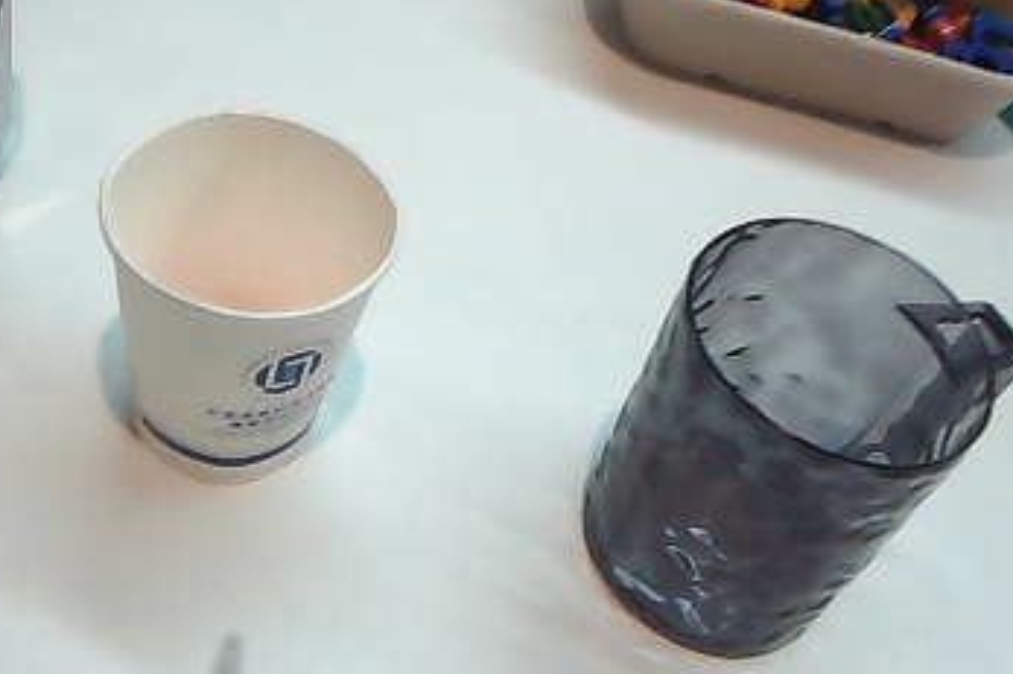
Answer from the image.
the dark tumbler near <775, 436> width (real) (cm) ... 6.9
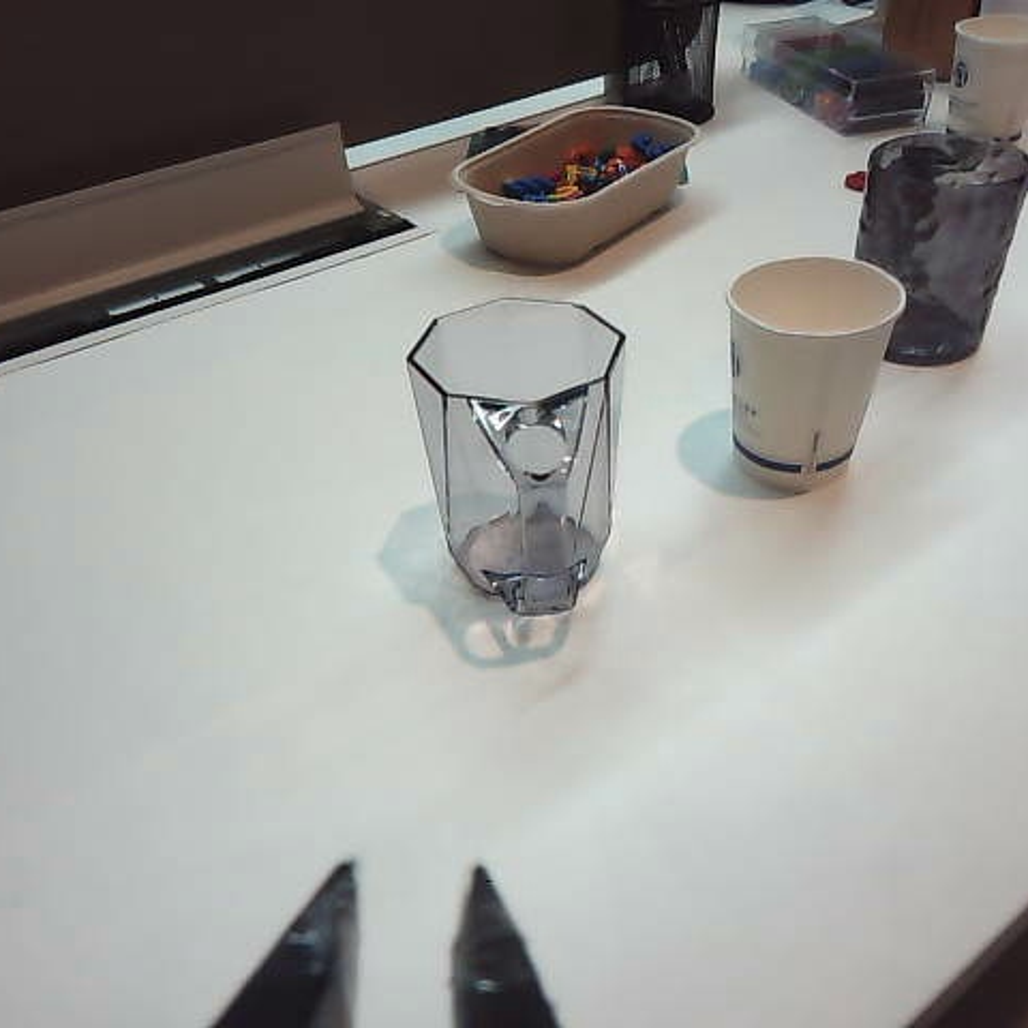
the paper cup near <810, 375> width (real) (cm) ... 5.9
